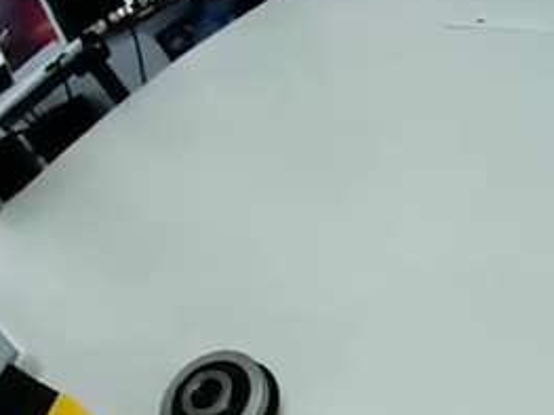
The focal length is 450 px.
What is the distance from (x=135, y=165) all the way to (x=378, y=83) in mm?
228

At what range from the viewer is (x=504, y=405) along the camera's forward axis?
12.6 cm

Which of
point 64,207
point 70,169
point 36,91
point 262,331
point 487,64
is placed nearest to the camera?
point 262,331

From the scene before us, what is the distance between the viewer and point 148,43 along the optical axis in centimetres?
189.2

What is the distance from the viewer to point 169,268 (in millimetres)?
249

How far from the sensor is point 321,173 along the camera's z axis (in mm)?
272

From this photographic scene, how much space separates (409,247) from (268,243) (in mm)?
75

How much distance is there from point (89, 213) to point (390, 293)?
0.275 meters

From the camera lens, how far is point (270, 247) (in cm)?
23.1

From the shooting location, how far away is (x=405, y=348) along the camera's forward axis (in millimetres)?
157

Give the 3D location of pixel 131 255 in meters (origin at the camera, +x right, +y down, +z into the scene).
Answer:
(-0.094, 0.030, 0.277)

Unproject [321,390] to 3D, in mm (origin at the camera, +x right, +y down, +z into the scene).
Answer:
(18, 65, 154)

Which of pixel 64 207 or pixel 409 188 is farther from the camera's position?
pixel 64 207

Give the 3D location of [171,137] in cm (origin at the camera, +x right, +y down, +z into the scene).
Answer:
(-9.7, -6.9, 41.8)

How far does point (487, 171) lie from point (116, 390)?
0.729ft

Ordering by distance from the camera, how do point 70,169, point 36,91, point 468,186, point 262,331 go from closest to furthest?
1. point 262,331
2. point 468,186
3. point 70,169
4. point 36,91

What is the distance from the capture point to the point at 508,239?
0.183 m

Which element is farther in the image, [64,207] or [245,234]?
[64,207]

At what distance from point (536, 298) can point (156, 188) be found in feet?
0.901

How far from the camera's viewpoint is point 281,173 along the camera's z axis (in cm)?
28.8

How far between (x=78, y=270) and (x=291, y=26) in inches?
18.66

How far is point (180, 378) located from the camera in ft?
0.512

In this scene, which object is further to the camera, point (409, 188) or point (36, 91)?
point (36, 91)
